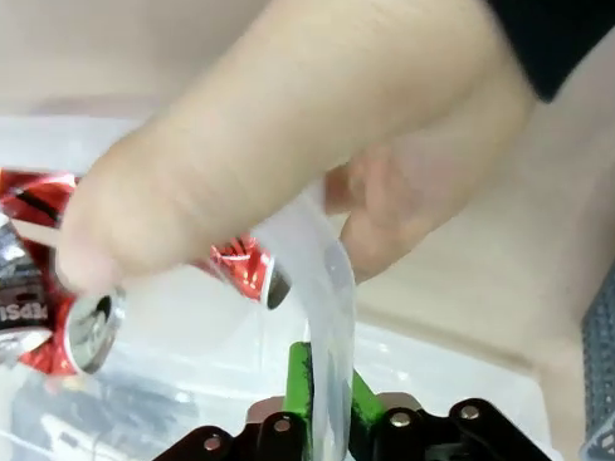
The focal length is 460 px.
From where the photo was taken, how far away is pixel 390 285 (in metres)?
0.37

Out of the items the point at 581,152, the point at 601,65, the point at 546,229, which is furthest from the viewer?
the point at 546,229

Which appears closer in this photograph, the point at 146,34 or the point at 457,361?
the point at 146,34

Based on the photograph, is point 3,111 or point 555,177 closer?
point 555,177

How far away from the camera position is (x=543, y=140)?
27.0 centimetres

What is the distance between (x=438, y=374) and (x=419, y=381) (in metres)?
0.02

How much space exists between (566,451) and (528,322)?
22.5 centimetres

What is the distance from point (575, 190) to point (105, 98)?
0.37 meters

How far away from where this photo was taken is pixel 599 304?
29.8 centimetres

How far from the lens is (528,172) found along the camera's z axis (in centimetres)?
28.5

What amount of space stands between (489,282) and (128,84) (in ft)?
1.08

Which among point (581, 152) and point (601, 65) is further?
point (581, 152)

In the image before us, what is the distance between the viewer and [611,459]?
24.0 cm

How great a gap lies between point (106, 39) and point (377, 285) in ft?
0.99

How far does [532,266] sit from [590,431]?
13.4cm

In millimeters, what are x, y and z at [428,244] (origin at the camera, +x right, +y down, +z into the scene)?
(92, 10, 340)

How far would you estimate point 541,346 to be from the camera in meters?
0.36

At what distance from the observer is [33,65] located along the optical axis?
1.145 feet

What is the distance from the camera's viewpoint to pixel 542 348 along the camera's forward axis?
36.0 cm

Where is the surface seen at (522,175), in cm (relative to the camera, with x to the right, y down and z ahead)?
(14.7, -4.0, 28.8)

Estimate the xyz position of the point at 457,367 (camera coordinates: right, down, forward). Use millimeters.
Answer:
(137, 124, 389)

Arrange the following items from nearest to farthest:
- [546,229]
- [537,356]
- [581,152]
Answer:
[581,152] → [546,229] → [537,356]

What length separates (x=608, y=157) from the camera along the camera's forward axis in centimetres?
26.0
